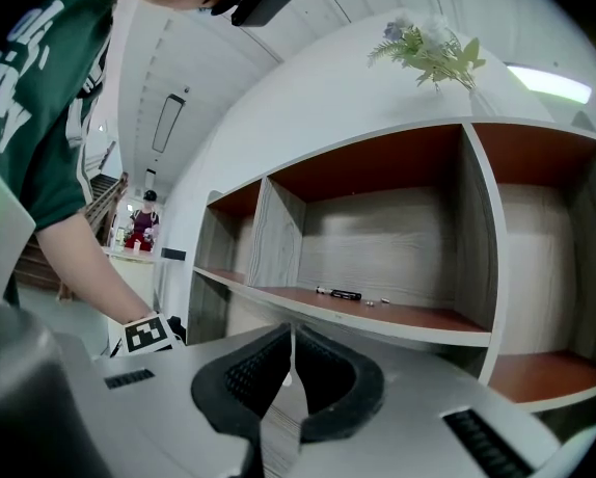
Input: Find how much deeper the spot at <191, 124> is than the spot at <375, 267> in this image. Report lengths in inches. Leave out the unit.
Output: 59.3
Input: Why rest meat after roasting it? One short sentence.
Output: Resting helps the meat keep its juices when it's cut.
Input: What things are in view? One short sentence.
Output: There is a shelf unit with a pen-like object on it, a leafy flower arrangement, black gripper jaws, a person in a green shirt, a staircase and ceiling lights.
Input: Give me the range from the camera to the spot at <293, 266>. Report lengths in inches. Leave out the unit.
Output: 14.1
Input: From the camera, how far is the pen @ <347, 295>? Report lengths in inches. Leave out the unit.
Output: 9.8
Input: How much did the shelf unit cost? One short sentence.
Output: The photo can't show what the shelf unit cost.
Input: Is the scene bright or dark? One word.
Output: Bright
